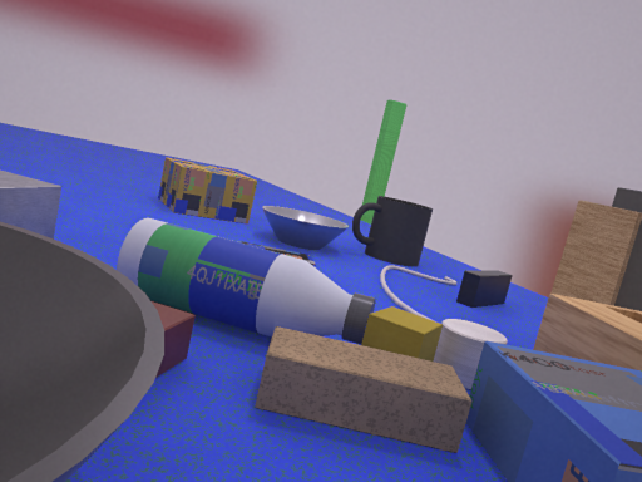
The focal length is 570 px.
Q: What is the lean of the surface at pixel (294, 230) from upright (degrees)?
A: Approximately 38°
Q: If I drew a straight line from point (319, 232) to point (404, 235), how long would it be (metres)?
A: Approximately 0.126 metres
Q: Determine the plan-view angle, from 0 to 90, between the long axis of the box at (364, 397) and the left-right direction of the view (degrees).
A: Approximately 1°
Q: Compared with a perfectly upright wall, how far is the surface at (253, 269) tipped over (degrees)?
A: Approximately 41°
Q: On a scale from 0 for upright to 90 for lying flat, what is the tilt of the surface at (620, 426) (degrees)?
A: Approximately 90°
